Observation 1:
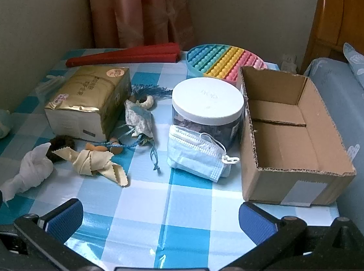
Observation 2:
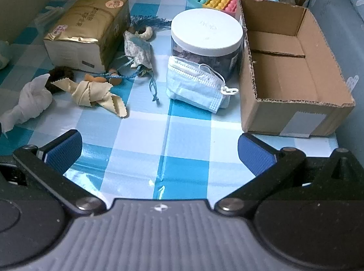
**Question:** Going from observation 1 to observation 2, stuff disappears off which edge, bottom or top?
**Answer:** Top

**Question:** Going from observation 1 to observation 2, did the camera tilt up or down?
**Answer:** Down

